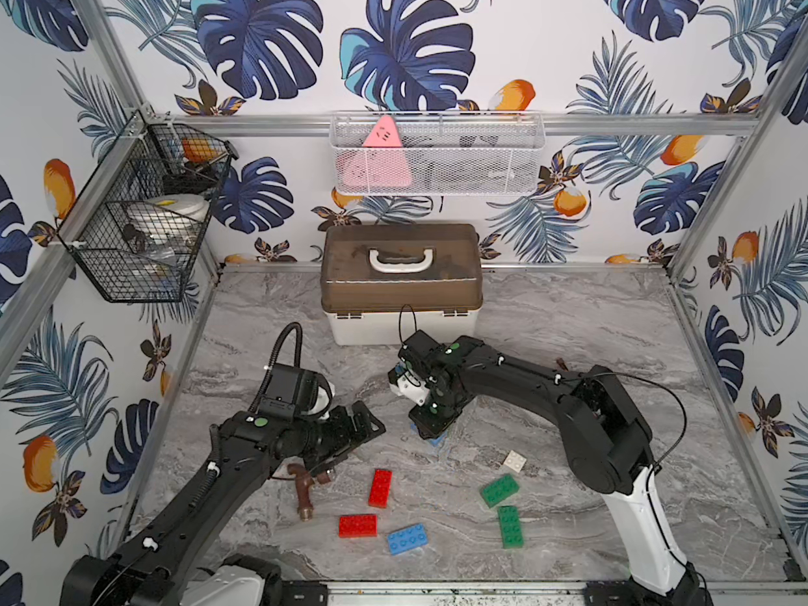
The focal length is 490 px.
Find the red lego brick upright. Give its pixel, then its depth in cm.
(378, 491), 86.7 cm
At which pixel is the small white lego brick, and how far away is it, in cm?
(514, 460), 90.4 cm
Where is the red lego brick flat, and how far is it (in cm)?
(349, 524), 83.2 cm
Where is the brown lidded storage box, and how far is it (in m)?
(369, 294), 0.972 m
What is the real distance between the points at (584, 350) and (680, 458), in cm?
28.2
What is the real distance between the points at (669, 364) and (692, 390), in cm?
7.0
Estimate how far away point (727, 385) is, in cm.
107.5
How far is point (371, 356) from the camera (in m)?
1.071
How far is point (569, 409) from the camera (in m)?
0.550
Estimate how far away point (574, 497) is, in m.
0.879
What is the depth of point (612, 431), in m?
0.578
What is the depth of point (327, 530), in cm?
84.3
